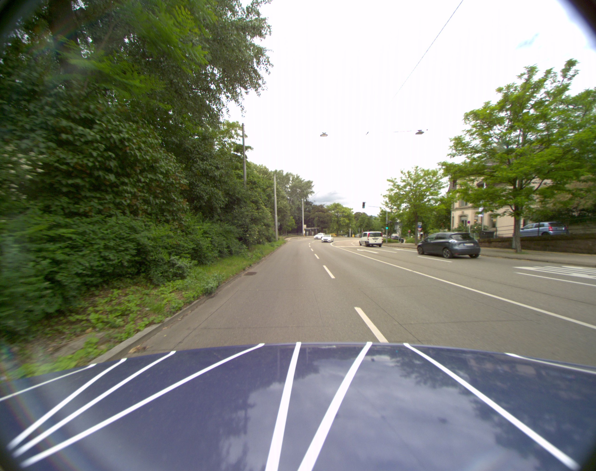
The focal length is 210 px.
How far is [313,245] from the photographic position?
29.4 metres

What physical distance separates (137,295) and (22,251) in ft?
6.27

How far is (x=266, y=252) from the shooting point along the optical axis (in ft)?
54.8

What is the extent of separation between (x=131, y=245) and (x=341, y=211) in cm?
7318

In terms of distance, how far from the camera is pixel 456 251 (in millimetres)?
11337

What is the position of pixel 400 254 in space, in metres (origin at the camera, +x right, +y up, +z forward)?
(7.66, -1.27, 15.77)

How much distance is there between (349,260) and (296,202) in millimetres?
59113

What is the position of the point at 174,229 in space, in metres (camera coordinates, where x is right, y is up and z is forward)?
(-3.40, 0.24, 5.72)

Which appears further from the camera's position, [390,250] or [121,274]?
[390,250]

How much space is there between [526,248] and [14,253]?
2263 centimetres

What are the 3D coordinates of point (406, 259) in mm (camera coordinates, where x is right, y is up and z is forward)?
(6610, -1327, 12879)

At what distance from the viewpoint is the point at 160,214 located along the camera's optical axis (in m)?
6.27

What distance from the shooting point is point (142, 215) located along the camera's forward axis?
5397mm

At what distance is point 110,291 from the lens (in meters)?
4.21

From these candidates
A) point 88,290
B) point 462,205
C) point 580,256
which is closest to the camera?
point 88,290

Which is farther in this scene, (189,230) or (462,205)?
(462,205)

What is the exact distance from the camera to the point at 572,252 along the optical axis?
11.9 metres

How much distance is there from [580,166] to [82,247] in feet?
68.2

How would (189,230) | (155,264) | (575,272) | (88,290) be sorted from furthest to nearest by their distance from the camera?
(575,272)
(189,230)
(155,264)
(88,290)

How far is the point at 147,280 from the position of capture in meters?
4.73

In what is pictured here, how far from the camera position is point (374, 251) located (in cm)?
1965

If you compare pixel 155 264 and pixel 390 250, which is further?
pixel 390 250

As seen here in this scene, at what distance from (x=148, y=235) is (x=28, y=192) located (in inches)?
74.6
